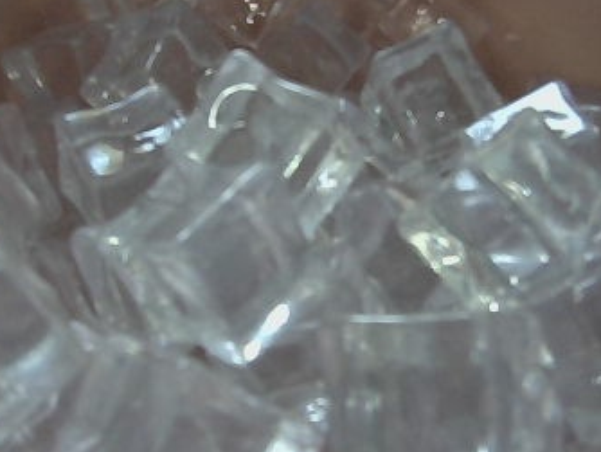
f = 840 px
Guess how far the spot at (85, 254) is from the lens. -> 0.156 m
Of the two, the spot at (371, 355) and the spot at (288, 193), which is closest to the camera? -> the spot at (371, 355)
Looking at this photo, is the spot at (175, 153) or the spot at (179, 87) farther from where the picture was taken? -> the spot at (179, 87)
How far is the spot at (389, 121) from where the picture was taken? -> 0.192 m
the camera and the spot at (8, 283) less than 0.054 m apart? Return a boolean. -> false
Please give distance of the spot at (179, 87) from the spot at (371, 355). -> 0.102 m
